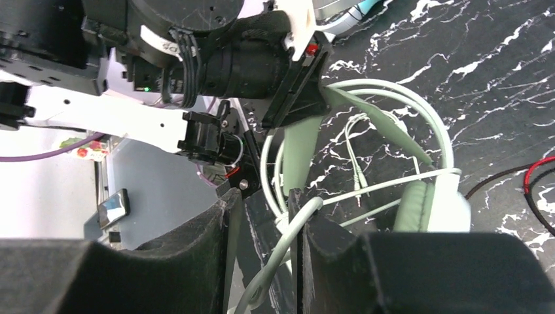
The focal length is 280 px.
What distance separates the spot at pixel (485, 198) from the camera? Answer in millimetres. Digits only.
339
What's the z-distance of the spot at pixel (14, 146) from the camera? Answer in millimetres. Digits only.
1928
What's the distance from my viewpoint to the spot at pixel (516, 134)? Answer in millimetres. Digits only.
335
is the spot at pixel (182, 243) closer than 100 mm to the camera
yes
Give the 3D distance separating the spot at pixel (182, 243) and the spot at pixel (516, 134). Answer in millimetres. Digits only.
408
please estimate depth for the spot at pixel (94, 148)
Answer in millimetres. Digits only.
895
